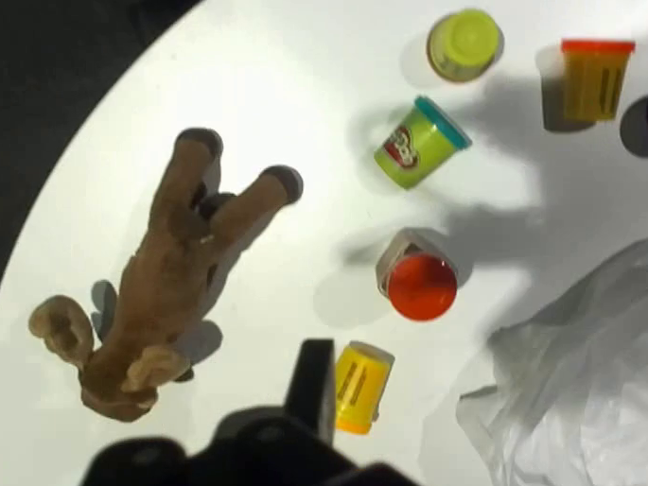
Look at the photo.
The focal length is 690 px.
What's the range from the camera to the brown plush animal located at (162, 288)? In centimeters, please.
It's 46.6 cm away.
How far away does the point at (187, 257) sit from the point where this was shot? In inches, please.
Roughly 18.0 in from the viewpoint.
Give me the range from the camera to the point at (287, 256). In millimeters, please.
I'd estimate 542 mm.
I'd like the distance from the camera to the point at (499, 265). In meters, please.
Looks like 0.533 m.
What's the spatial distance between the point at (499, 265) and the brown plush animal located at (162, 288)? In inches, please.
Roughly 9.9 in.
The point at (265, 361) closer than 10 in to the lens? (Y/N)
N
